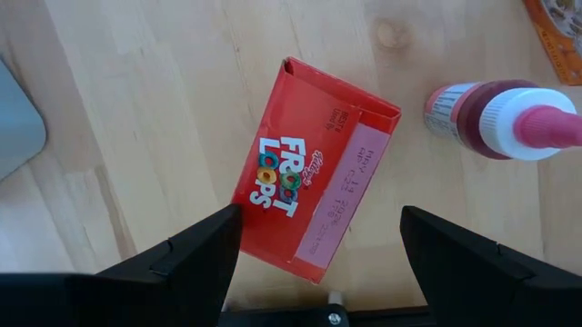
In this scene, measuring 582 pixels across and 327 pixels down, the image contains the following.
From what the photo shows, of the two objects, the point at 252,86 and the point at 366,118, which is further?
the point at 252,86

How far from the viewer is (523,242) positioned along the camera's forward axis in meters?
0.213

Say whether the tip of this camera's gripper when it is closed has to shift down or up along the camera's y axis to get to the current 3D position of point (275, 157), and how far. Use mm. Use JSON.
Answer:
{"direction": "up", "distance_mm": 22}

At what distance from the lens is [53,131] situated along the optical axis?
0.840ft

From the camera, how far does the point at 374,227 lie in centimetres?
22.9

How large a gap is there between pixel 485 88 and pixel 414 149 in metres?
0.082

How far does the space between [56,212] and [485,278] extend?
341 millimetres

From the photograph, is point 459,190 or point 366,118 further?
point 459,190

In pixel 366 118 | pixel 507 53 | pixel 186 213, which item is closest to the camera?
pixel 366 118

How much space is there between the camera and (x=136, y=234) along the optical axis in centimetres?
26.7

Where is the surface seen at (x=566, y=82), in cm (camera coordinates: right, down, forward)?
(17.0, -5.3, 18.2)

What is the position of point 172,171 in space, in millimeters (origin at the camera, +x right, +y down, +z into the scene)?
(-102, 4, 246)

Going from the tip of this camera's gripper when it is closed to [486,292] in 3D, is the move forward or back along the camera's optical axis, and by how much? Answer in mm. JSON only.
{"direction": "back", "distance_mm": 44}

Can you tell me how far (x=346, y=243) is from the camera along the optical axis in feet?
0.772

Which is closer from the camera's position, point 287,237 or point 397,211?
point 287,237

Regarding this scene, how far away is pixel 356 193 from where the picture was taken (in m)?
0.100

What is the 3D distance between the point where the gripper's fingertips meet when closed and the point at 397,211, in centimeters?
13.3

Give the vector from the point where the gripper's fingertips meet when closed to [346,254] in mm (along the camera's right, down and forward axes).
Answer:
(33, 52, 128)

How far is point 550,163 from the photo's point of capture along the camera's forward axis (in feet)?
0.647

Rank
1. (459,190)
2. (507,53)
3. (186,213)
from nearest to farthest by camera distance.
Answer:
(507,53), (459,190), (186,213)

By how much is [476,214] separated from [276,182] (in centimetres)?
18.1

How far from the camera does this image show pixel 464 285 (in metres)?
0.072

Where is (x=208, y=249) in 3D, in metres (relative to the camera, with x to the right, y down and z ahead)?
(-0.022, 0.022, 0.076)

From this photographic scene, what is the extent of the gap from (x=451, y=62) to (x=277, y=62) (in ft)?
0.385

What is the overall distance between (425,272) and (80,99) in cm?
28.3

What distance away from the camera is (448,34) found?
189mm

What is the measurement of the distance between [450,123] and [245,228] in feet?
0.386
